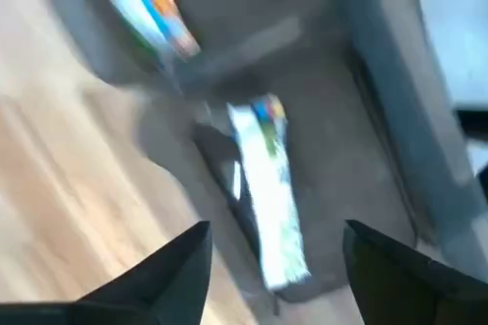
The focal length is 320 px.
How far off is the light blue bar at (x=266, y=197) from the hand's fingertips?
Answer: I estimate 10.3 cm.
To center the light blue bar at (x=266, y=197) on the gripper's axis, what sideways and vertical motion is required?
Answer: It's 0.2 cm to the right and 3.0 cm down.
